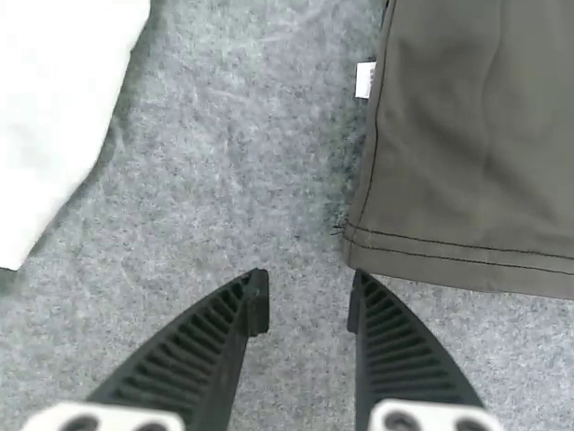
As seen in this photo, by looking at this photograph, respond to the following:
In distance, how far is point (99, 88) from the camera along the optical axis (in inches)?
7.08

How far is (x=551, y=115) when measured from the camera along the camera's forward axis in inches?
6.98

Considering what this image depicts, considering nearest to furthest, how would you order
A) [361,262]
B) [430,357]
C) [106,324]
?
[430,357] < [361,262] < [106,324]

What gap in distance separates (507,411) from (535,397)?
0.02 meters

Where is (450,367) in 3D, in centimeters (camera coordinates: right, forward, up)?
(3.6, 9.2, -3.3)

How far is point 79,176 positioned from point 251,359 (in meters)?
0.12

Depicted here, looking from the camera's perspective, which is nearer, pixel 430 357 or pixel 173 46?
pixel 430 357

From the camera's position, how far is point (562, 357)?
218mm

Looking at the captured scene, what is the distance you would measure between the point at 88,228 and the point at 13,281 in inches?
1.63

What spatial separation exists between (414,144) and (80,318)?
16.7cm

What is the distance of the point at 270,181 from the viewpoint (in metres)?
0.19

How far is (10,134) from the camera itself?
18.0cm

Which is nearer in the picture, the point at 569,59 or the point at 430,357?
the point at 430,357

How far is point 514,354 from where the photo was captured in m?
0.21

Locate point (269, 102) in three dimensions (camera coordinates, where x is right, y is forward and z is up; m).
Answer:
(-0.008, 0.186, 0.050)

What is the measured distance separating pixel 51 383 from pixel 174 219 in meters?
0.10

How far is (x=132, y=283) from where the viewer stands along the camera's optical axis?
0.640ft

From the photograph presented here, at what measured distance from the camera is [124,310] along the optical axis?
7.76 inches

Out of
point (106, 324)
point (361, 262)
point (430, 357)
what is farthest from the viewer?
point (106, 324)

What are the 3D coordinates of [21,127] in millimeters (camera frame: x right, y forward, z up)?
(-112, 180, 37)

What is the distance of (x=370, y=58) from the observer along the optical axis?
0.18m

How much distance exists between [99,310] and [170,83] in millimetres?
107
